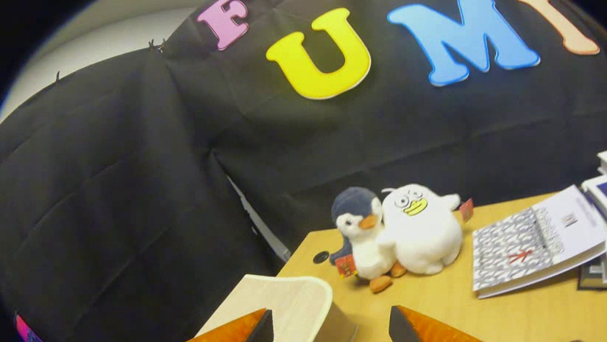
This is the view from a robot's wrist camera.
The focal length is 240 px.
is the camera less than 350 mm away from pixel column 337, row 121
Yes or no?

No

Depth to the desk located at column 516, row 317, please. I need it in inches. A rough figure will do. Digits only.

8

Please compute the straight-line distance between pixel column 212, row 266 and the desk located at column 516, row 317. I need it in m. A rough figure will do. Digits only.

1.07

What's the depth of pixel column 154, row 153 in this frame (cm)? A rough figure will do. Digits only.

94

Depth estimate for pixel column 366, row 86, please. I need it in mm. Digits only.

681

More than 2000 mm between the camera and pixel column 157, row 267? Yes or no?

No

